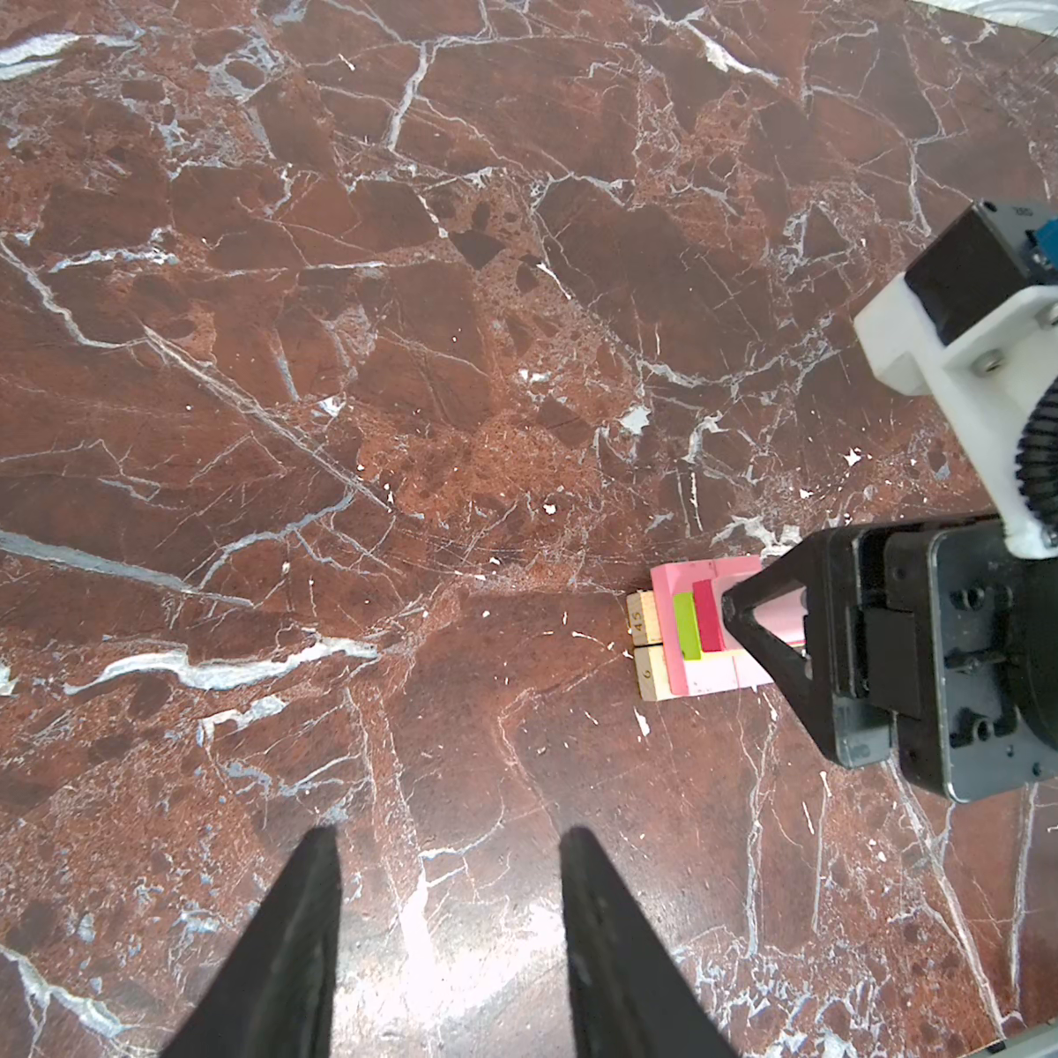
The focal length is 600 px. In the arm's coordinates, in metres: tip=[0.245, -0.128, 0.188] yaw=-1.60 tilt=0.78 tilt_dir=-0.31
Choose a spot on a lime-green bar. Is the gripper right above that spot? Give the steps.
Lime-green bar: at (682, 600)
Where the gripper would land: (343, 769)
Error right in the picture ≈ 0.153 m
Error up in the picture ≈ 0.069 m
Picture right, in the arm's axes = (cos(yaw), sin(yaw)) = (cos(-1.60), sin(-1.60)) = (-0.029, -1.000)
Picture up, in the arm's axes = (-sin(yaw), cos(yaw)) = (1.000, -0.029)
Move = error right * picture right + error up * picture up = 0.153 * (-0.029, -1.000) + 0.069 * (1.000, -0.029) = (0.065, -0.155) m
New position = tip + move = (0.245, -0.128) + (0.065, -0.155) = (0.310, -0.283) m
Length of the move = sqrt(0.065^2 + (-0.155)^2) = 0.168 m
Lined up (within 0.02 m)? 0.168 >= 0.02, so no
